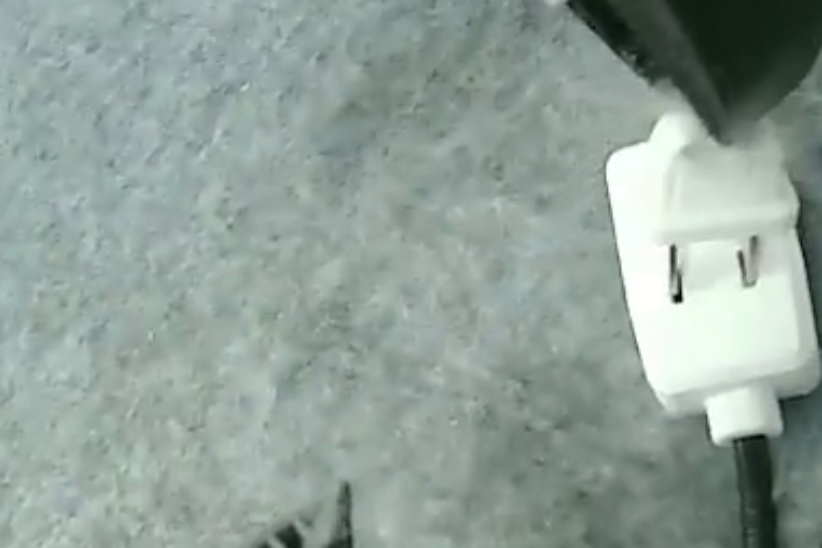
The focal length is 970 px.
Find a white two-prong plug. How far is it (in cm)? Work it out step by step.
Location: (704, 214)
Edge pixels: (626, 290), (803, 261)
Span in the image = √((803 - 626)² + (290 - 261)²) = 179 px
Actual span ≈ 2.8 cm
Depth = focal length × actual span / span in the image = 970 × 2.8 / 179 = 15.2 cm
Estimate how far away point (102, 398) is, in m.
0.24
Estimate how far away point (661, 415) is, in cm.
17.3
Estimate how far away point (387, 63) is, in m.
0.24
